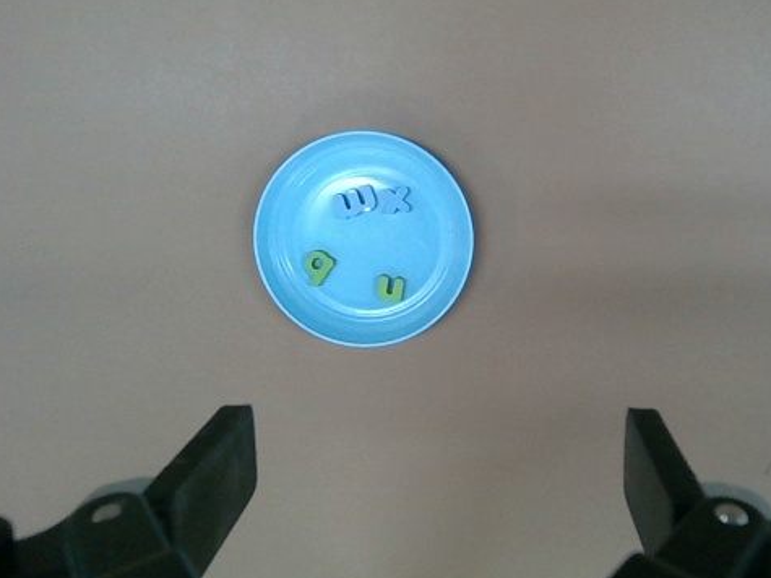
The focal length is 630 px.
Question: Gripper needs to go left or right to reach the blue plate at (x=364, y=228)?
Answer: left

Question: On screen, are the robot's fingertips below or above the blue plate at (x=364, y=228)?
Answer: below

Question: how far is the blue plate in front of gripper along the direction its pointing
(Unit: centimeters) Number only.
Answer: 42.9

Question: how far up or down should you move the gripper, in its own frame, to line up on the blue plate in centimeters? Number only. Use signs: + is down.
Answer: -0.4

